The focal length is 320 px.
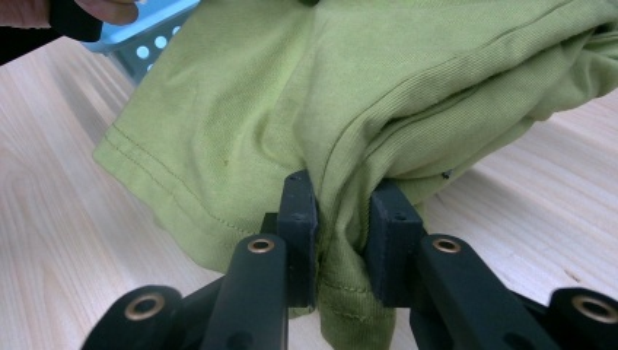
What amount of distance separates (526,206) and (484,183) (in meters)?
0.03

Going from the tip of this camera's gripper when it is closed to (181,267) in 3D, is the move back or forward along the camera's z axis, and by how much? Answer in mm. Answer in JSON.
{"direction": "forward", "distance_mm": 94}

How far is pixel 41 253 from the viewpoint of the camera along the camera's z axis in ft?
0.74

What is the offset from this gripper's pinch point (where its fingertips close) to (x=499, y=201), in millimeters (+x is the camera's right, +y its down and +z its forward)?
(116, 11, 93)

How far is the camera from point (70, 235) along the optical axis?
0.760ft

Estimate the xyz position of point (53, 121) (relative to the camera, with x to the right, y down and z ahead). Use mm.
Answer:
(-250, -52, 308)

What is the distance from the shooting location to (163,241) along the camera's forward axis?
0.718 ft

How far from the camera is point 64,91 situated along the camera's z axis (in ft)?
1.09

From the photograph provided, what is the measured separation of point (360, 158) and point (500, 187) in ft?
0.57

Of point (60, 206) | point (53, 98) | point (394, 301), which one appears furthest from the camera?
point (53, 98)

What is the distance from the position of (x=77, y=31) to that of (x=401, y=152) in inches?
7.61

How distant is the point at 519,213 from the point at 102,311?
0.27 metres

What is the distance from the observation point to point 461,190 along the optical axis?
0.21 meters

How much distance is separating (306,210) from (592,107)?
0.906ft

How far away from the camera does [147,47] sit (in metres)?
0.23

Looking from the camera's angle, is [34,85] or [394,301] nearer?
[394,301]

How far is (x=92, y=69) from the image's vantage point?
350 mm

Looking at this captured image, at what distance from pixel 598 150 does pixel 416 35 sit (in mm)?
211

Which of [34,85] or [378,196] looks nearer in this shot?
[378,196]

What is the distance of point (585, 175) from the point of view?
20.8cm

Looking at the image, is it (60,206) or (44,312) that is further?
(60,206)

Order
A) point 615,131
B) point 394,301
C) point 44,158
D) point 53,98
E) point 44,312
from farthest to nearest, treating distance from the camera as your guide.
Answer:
point 53,98 → point 44,158 → point 615,131 → point 44,312 → point 394,301

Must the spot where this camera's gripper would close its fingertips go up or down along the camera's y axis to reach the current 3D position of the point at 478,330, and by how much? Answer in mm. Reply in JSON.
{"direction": "down", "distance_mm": 17}

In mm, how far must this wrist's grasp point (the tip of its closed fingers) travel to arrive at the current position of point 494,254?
133

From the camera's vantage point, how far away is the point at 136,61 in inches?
9.00

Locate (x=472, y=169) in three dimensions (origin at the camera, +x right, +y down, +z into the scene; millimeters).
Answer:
(115, -3, 222)

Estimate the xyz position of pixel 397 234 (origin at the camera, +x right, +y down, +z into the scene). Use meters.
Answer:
(0.020, 0.014, 0.073)
